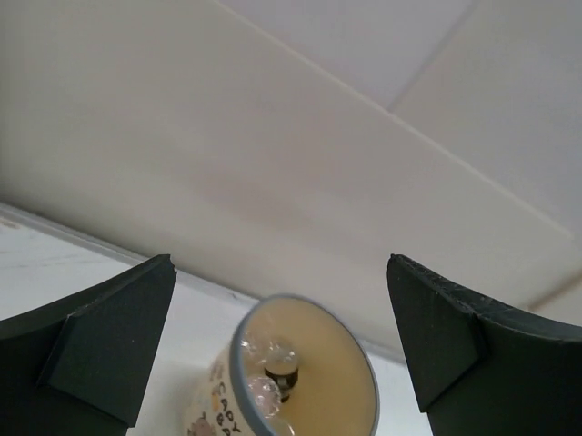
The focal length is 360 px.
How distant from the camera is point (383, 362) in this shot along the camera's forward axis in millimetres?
948

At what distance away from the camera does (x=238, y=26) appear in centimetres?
50.3

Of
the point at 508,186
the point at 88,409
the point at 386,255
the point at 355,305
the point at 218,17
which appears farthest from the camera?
the point at 355,305

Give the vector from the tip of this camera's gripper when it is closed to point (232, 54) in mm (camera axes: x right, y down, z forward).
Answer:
(-85, -267, 374)

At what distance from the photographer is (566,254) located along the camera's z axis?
815mm

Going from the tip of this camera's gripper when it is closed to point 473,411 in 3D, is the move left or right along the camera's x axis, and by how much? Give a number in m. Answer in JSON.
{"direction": "right", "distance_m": 0.048}

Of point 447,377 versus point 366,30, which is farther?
point 366,30

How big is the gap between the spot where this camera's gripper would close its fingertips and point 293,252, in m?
0.639

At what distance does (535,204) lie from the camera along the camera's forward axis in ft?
2.364

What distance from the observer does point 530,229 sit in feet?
2.498

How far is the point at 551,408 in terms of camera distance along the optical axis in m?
0.061

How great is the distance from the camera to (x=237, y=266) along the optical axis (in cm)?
81.3

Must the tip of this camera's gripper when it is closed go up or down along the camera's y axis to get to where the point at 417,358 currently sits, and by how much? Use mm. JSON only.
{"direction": "down", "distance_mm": 28}

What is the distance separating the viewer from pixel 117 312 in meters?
0.101

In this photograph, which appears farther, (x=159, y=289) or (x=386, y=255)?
(x=386, y=255)

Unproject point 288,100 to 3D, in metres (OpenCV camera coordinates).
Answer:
(-0.008, -0.197, 0.570)

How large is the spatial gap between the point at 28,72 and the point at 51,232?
29.6cm

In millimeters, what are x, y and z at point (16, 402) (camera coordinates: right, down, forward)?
(-51, 33, 66)

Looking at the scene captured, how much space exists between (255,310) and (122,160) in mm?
368

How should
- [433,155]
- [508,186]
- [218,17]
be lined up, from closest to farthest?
1. [218,17]
2. [433,155]
3. [508,186]

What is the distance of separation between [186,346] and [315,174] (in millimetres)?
406

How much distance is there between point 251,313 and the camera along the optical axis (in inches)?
19.49

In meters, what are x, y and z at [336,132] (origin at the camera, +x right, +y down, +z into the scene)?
(0.074, -0.155, 0.608)

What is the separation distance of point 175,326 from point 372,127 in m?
0.523

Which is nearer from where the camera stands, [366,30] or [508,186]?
[366,30]

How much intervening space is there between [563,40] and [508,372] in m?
0.670

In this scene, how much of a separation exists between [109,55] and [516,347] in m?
0.613
